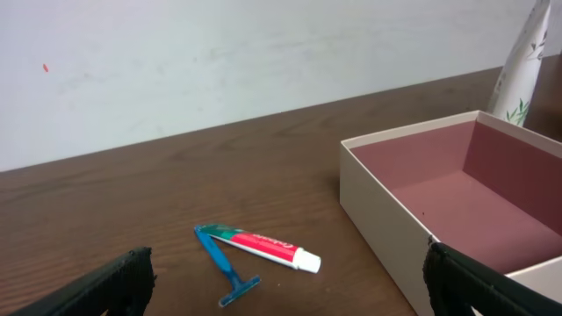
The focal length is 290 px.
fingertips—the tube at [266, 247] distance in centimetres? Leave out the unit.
21.0
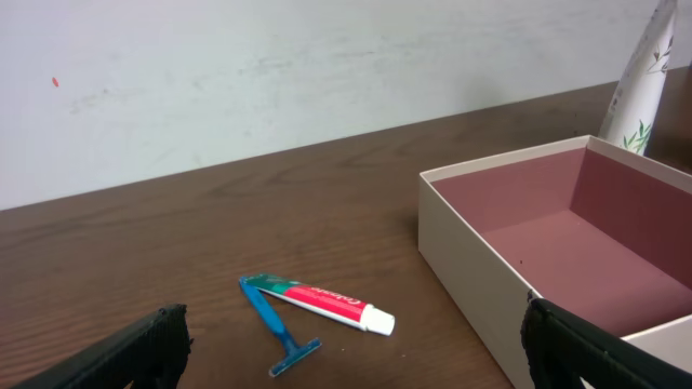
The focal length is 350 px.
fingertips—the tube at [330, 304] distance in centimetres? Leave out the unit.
20.9
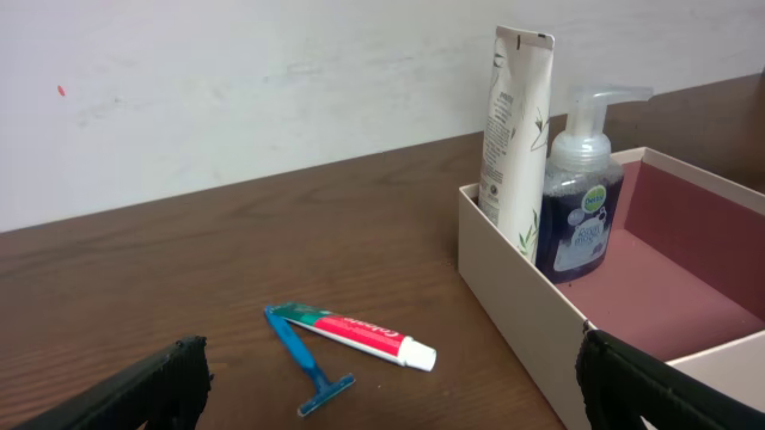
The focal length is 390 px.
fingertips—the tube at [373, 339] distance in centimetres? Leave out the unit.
20.5
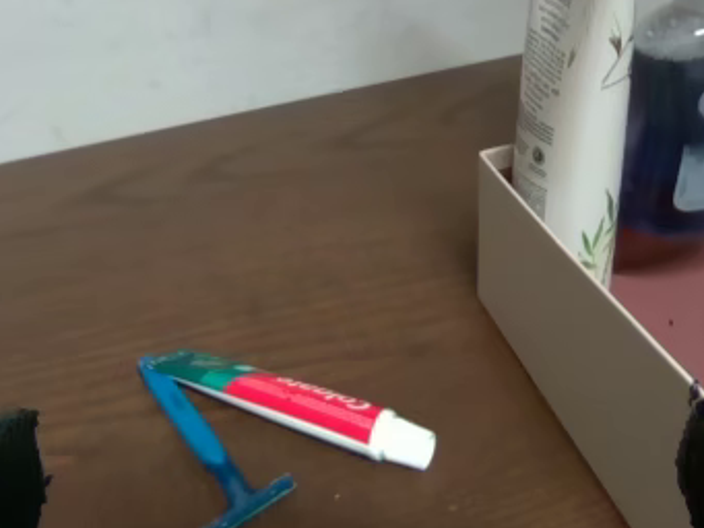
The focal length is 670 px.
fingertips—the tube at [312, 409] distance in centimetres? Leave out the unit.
20.8
